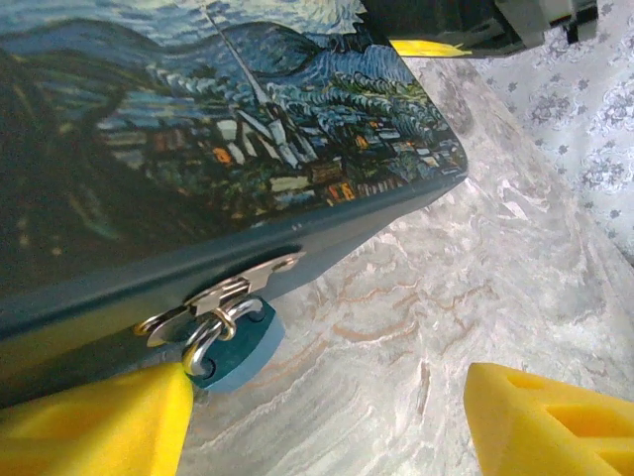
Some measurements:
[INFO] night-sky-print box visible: Yes.
